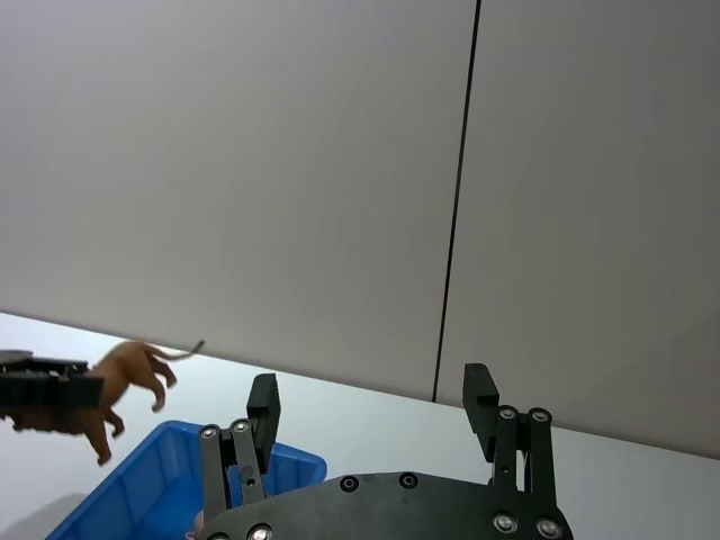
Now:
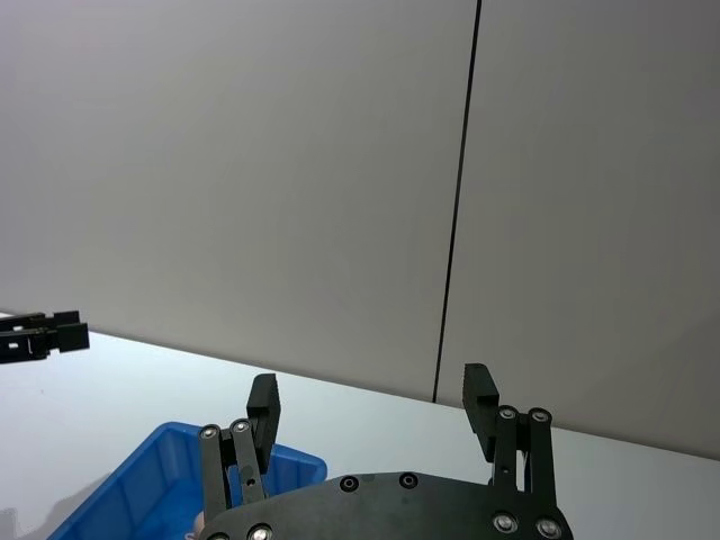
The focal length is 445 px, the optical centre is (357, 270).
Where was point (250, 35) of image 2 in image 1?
[250, 34]
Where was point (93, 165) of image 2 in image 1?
[94, 165]
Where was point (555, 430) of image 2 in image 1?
[555, 430]
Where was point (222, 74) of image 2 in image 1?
[222, 74]
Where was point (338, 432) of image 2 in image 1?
[338, 431]
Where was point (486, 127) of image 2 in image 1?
[486, 126]
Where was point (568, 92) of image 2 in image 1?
[568, 91]
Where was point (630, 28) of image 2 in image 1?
[630, 26]
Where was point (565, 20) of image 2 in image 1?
[564, 18]
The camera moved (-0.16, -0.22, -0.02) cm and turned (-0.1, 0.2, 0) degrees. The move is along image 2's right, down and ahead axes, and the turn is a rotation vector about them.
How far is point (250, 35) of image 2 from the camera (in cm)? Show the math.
Match in image 1: (250, 34)
Lens distortion: small
Corrected for the turn = (250, 34) rotated by (0.1, -0.2, 0) degrees = (248, 33)
Disparity in x = 248 − 250 = -2 px, too small to triangulate
Depth ≈ 49.2 cm
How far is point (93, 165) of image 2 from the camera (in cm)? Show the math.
Match in image 1: (94, 165)
Lens distortion: small
Corrected for the turn = (94, 165) rotated by (0.1, -0.2, 0) degrees = (92, 164)
Disparity in x = 92 − 93 = -1 px, too small to triangulate
Depth ≈ 61.9 cm
